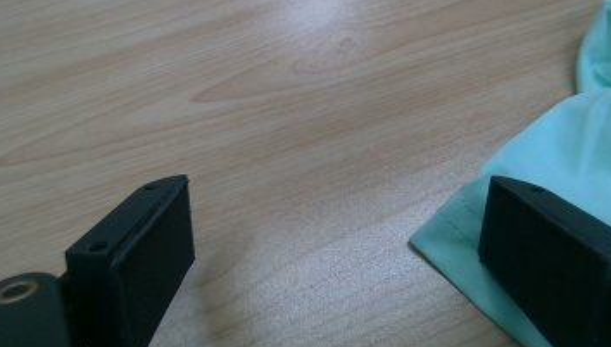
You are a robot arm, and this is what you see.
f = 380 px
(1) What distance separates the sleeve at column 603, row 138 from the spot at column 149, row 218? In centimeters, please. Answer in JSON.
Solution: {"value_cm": 12.6}
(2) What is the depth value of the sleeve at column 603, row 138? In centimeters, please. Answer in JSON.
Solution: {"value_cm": 11.0}
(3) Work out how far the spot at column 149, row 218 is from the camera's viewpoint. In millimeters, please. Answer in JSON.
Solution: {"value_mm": 74}
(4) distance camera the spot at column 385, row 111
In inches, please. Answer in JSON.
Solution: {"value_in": 5.1}
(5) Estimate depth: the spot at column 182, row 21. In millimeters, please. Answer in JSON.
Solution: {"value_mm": 163}
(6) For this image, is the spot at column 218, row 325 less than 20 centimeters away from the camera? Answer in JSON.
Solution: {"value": true}
